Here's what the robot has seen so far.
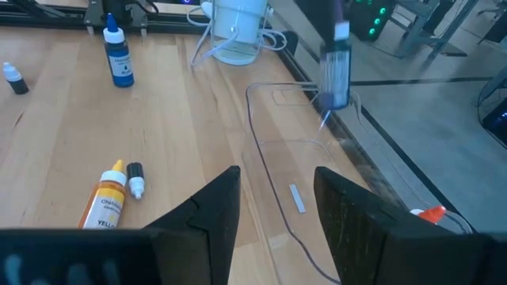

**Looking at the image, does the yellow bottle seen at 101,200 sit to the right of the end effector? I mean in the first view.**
no

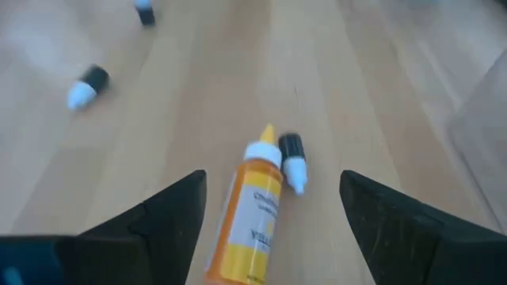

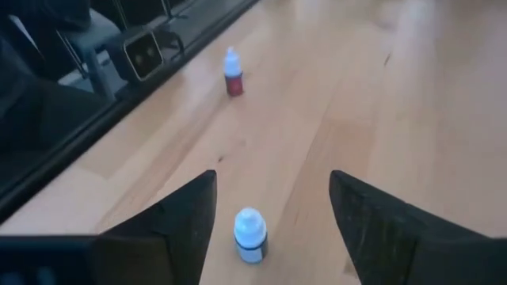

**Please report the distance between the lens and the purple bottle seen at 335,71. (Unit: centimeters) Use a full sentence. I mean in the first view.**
The purple bottle seen at 335,71 is at a depth of 29.8 cm.

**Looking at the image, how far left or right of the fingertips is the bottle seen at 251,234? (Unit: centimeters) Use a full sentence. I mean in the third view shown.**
The side offset from the fingertips to the bottle seen at 251,234 works out to 1.1 cm left.

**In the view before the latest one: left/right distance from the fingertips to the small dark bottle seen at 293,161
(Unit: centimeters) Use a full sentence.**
With respect to the gripper tips, the lateral displacement of the small dark bottle seen at 293,161 is 2.0 cm right.

